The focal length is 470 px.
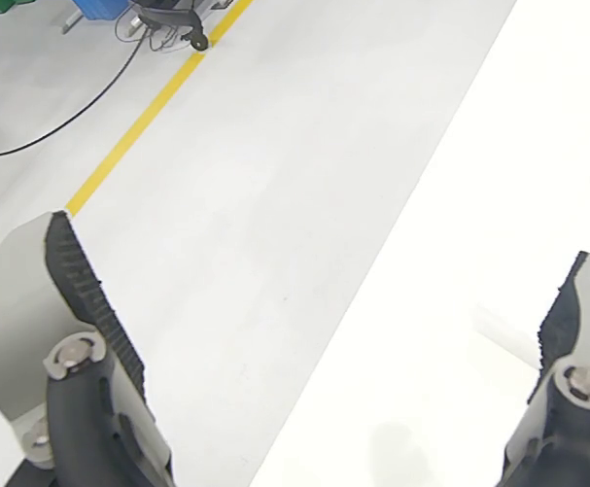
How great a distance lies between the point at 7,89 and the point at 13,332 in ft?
10.109

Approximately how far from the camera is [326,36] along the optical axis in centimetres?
164.6

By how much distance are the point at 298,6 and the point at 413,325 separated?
71.76 inches

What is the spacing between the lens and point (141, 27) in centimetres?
234.7

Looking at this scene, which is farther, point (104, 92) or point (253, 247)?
point (104, 92)

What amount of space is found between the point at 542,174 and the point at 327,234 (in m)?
0.831

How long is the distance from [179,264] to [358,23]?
40.89 inches

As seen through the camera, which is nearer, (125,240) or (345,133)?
(345,133)

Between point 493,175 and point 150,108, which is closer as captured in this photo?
point 493,175

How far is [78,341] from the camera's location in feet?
0.301

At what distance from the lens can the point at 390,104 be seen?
4.346 ft

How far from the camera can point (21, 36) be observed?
307.2 cm

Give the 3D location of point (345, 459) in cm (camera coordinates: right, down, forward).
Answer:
(3.3, 14.0, 30.2)

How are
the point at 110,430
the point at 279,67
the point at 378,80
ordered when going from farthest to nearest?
the point at 279,67 → the point at 378,80 → the point at 110,430

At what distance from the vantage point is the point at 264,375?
3.414 ft

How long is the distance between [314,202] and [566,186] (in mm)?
941

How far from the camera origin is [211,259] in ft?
4.228

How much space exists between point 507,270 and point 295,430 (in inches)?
7.11

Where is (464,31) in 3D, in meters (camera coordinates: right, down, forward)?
(0.519, -0.652, 1.369)

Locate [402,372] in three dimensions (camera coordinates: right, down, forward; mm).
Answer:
(74, 89, 317)

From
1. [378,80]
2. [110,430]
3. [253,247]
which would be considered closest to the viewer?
[110,430]

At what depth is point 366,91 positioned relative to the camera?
1398mm

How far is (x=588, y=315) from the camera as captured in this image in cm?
9.2
